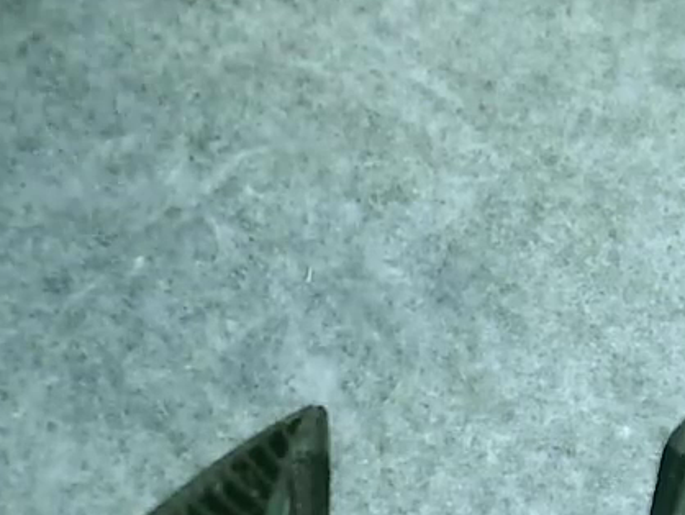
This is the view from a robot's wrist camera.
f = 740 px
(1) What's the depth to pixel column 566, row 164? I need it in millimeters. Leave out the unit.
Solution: 174
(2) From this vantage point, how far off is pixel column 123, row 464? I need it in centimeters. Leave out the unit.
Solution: 15.3
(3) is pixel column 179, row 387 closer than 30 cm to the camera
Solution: Yes.
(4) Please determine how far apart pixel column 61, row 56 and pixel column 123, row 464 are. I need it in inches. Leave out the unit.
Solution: 3.5
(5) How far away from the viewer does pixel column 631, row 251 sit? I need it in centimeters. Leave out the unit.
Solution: 17.1
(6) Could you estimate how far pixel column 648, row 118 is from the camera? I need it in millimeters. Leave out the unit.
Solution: 178
